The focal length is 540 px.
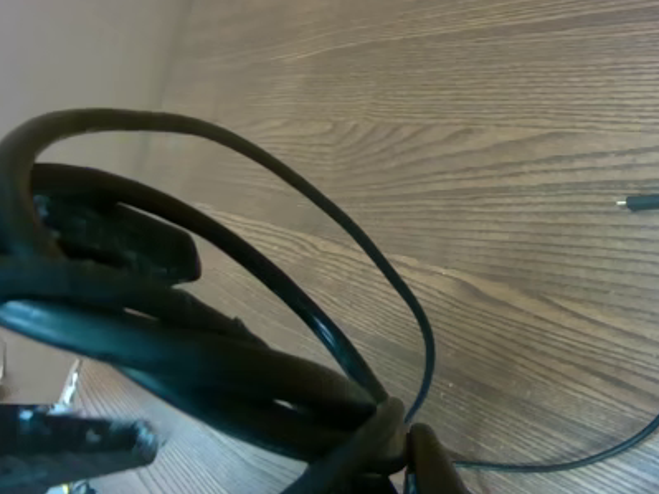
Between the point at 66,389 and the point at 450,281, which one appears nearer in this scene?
the point at 450,281

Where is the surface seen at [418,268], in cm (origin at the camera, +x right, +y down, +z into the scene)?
(7.6, 1.8, 44.8)

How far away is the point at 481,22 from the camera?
45.7 centimetres

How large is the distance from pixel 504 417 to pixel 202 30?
0.772 meters

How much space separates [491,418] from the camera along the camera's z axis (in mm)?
368

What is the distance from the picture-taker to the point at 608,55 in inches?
14.20

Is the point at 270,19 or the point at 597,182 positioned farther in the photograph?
the point at 270,19

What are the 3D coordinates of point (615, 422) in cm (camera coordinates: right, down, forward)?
(17.5, 10.7, 30.6)

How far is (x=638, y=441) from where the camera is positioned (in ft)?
0.965

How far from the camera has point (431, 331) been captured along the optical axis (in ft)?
1.389

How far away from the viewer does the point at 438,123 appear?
469 mm

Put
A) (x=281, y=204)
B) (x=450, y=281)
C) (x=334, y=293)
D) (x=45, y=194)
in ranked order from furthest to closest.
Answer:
(x=281, y=204), (x=334, y=293), (x=450, y=281), (x=45, y=194)

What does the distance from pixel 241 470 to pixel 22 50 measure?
66.8 cm

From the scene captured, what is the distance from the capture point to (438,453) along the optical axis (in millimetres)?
79

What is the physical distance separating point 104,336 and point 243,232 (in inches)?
23.31

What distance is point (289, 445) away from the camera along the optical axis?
3.34 inches

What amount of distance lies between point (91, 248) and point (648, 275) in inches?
12.46

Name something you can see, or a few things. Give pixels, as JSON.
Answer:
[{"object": "cord", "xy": [428, 346]}]
